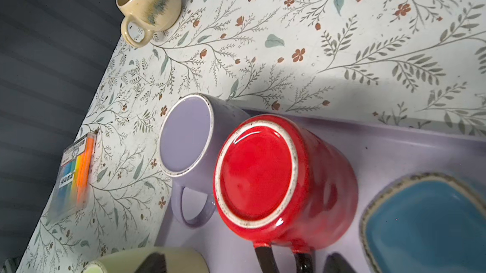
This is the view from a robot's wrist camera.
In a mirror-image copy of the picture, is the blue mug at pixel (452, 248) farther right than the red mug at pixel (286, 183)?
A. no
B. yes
A

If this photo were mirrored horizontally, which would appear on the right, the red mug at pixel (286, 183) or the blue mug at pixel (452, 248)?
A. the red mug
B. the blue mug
A

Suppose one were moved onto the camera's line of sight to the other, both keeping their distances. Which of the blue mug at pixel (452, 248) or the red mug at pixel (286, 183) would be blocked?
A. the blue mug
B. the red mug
B

